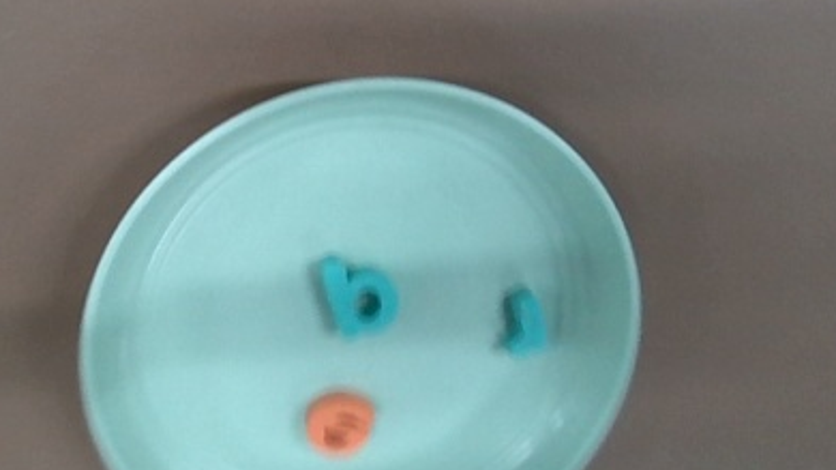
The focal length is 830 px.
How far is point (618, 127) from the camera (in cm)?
30.5
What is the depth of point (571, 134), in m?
0.303
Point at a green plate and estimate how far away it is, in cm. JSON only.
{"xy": [193, 245], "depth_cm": 28.7}
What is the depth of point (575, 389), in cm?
32.2
